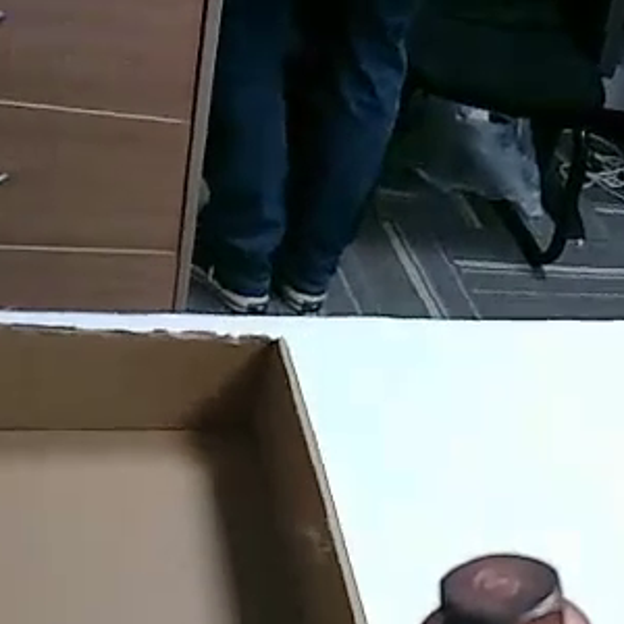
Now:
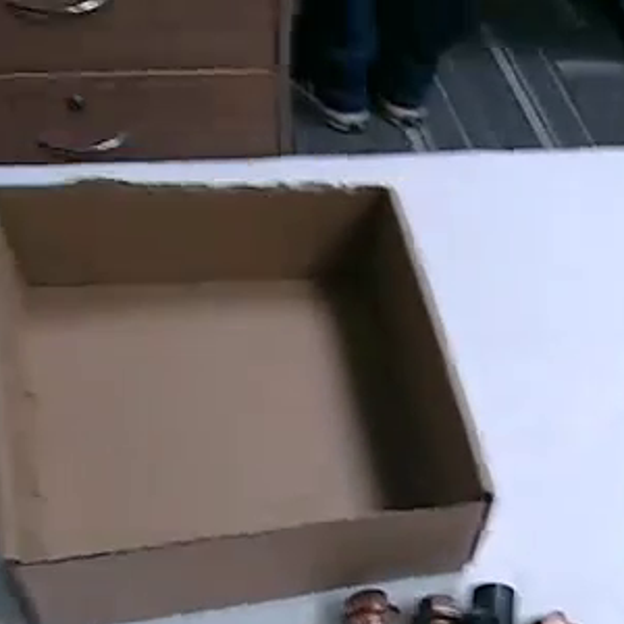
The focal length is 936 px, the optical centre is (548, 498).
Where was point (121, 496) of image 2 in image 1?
out of view
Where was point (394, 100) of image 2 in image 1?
[295, 287]
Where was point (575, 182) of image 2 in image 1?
[468, 345]
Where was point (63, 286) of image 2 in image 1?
out of view
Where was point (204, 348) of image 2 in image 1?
[59, 497]
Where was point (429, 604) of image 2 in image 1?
out of view
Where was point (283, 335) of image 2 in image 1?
[151, 486]
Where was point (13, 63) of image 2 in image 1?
out of view
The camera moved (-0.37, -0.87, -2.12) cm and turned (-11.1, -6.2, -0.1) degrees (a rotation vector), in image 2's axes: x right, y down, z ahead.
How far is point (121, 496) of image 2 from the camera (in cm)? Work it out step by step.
Match in image 1: out of view, so can't triangulate
Estimated depth ≈ 33.9 cm
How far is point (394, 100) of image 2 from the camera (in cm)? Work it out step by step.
Match in image 1: (295, 287)
Lens distortion: small
With the camera's turn undone = (295, 287) rotated by (11.1, 6.2, 0.1) degrees = (389, 92)
Disparity in y = 92 - 100 = -8 px, too small to triangulate
Estimated depth ≈ 162.2 cm
